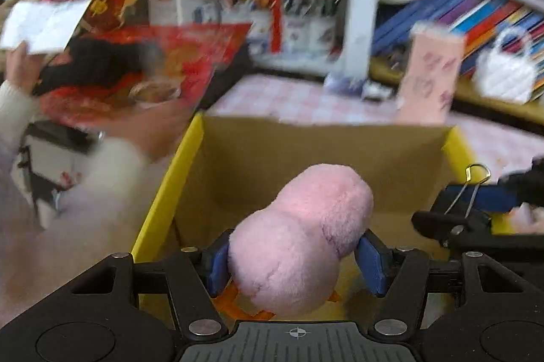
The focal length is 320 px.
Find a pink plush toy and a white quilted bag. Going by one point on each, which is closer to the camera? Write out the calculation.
Pink plush toy: at (287, 251), depth ≈ 10.7 cm
White quilted bag: at (504, 76), depth ≈ 48.7 cm
Compare the depths: 10.7 < 48.7
Closer: pink plush toy
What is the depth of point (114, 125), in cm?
38.2
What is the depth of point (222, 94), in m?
0.535
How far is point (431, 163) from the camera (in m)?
0.293
